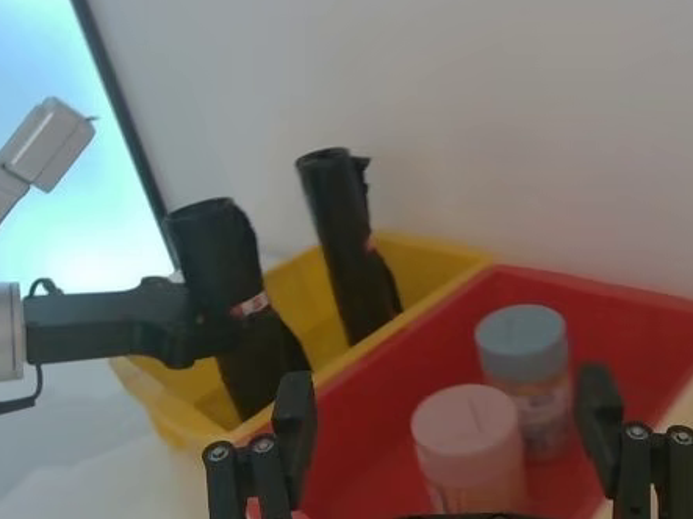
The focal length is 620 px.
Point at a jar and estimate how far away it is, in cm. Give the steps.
Location: (523, 336)
Endpoints: (517, 305), (537, 460)
Span in the image = √((537 − 517)² + (460 − 305)²) = 156 px
True span ≈ 8.7 cm
Distance = focal length × true span ÷ span in the image = 620 × 8.7 ÷ 156 = 34.6 cm
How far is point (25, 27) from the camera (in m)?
0.729
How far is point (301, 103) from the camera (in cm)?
55.0
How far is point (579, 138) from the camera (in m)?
0.384
